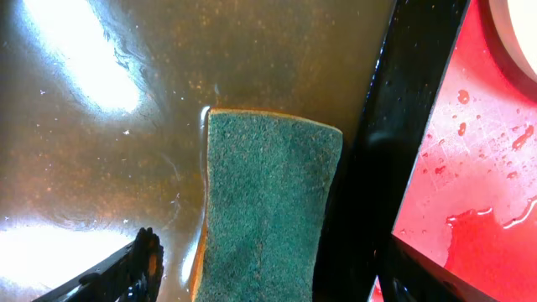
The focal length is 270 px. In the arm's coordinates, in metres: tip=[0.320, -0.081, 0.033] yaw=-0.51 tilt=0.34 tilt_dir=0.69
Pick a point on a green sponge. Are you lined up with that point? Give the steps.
Green sponge: at (268, 201)
Going straight down, the gripper lands at: (263, 233)
Error right in the picture ≈ 0.002 m
Error up in the picture ≈ 0.013 m
Picture right, in the arm's axes = (cos(yaw), sin(yaw)) = (cos(-0.51), sin(-0.51)) = (0.873, -0.488)
Picture up, in the arm's axes = (-sin(yaw), cos(yaw)) = (0.488, 0.873)
Move = error right × picture right + error up × picture up = 0.002 × (0.873, -0.488) + 0.013 × (0.488, 0.873) = (0.008, 0.010) m
New position = tip + move = (0.320, -0.081) + (0.008, 0.010) = (0.328, -0.071) m
Length of the move = √(0.008² + 0.010²) = 0.013 m
Lined up (within 0.02 m)? 0.013 < 0.02, so yes
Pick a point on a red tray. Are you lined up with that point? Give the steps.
Red tray: at (495, 169)
Going straight down, the gripper lands at: (263, 233)
Error right in the picture ≈ 0.135 m
Error up in the picture ≈ 0.017 m
Picture right, in the arm's axes = (cos(yaw), sin(yaw)) = (cos(-0.51), sin(-0.51)) = (0.873, -0.488)
Picture up, in the arm's axes = (-sin(yaw), cos(yaw)) = (0.488, 0.873)
Move = error right × picture right + error up × picture up = 0.135 × (0.873, -0.488) + 0.017 × (0.488, 0.873) = (0.126, -0.051) m
New position = tip + move = (0.320, -0.081) + (0.126, -0.051) = (0.446, -0.132) m
Length of the move = √(0.126² + (-0.051)²) = 0.136 m
Lined up (within 0.02 m)? 0.136 ≥ 0.02, so no
